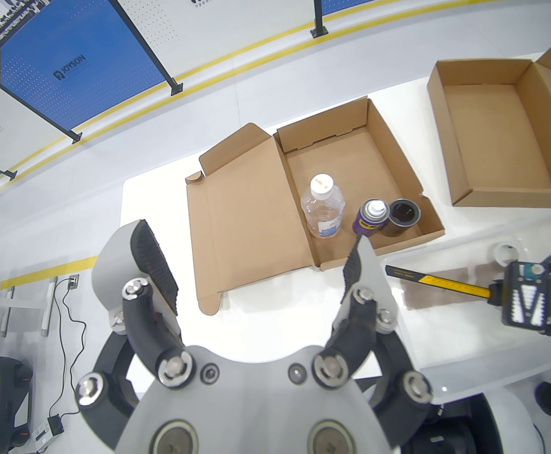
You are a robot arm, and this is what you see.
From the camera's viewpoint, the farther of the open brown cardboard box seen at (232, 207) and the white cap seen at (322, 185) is the open brown cardboard box.
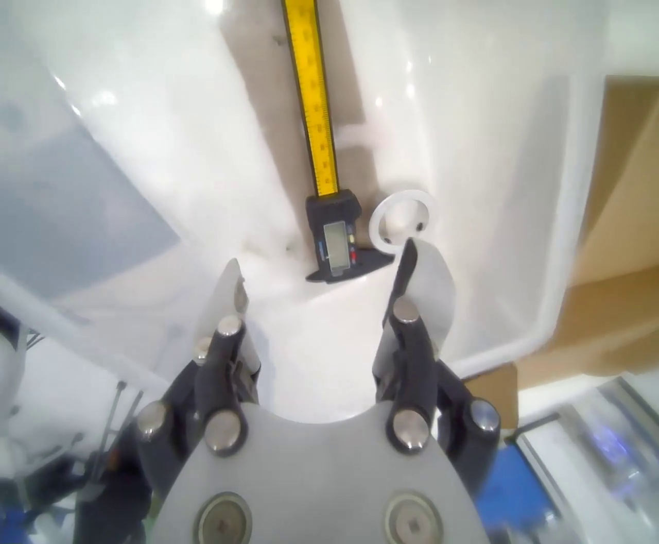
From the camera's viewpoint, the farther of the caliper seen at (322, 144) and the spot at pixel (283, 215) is the spot at pixel (283, 215).
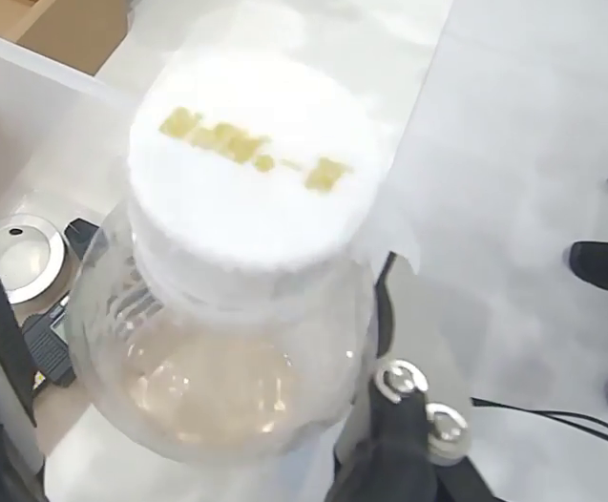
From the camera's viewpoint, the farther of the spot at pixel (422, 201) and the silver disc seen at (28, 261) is the spot at pixel (422, 201).
